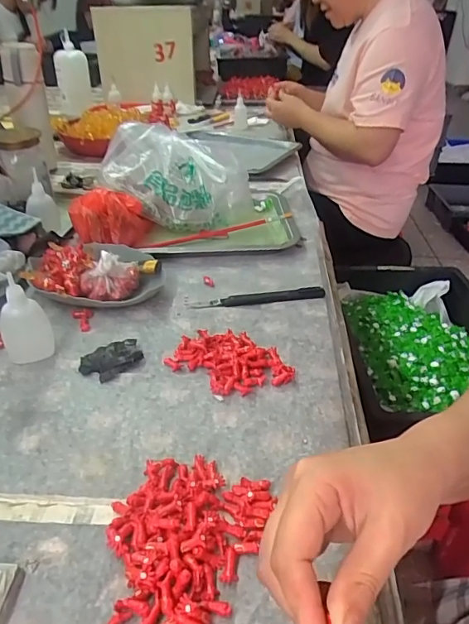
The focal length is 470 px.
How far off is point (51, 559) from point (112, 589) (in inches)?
1.89

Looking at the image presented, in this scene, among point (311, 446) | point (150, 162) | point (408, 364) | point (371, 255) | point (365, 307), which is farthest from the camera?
point (371, 255)

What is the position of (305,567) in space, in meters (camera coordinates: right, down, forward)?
(0.030, 0.107, 0.196)

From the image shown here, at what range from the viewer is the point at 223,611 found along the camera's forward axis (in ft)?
0.918

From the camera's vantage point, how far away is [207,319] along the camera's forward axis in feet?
1.731

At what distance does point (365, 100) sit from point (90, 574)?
0.953 metres

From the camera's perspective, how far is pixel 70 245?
0.598m

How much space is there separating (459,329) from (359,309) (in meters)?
0.195

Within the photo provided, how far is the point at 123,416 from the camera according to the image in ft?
1.353

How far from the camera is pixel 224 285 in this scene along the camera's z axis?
585 mm

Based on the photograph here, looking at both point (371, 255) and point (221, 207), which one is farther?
point (371, 255)

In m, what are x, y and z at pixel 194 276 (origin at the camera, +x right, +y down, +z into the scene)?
(-0.052, -0.045, 0.603)

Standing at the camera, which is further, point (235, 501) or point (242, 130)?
point (242, 130)

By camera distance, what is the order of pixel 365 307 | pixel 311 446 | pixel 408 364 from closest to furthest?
pixel 311 446
pixel 408 364
pixel 365 307

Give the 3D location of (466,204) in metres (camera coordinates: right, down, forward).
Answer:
(1.171, -0.545, 2.357)

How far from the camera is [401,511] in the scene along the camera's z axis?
215mm

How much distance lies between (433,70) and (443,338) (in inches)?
21.33

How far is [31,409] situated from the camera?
418mm

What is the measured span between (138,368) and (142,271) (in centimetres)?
15.2

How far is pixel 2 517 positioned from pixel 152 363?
0.185m

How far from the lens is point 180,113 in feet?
4.344

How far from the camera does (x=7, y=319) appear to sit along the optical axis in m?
0.441

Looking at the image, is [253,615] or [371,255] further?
[371,255]
